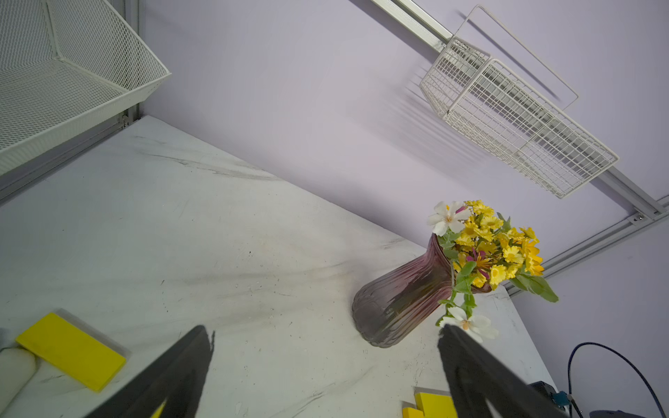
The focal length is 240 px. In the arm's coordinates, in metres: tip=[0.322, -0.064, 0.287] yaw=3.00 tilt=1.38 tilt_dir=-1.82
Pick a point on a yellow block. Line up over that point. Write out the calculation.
Yellow block: pixel (87, 360)
Going straight down, the gripper lands: below the picture
Offset right in the picture ≈ -0.141 m
Offset up in the picture ≈ 0.051 m
Picture right, in the arm's axes = (cos(yaw), sin(yaw)) = (cos(3.00), sin(3.00)) = (-0.990, 0.141)
Picture up, in the arm's axes = (-sin(yaw), cos(yaw)) = (-0.141, -0.990)
Move = offset right × picture right + offset up × picture up = -0.141 × (-0.990, 0.141) + 0.051 × (-0.141, -0.990) = (0.132, -0.070) m
New position = tip + move = (0.322, -0.064) + (0.132, -0.070) = (0.454, -0.134) m
Distance to move = √(0.132² + (-0.070)²) = 0.149 m
Lined up to begin with (within 0.02 m)? 0.149 ≥ 0.02, so no
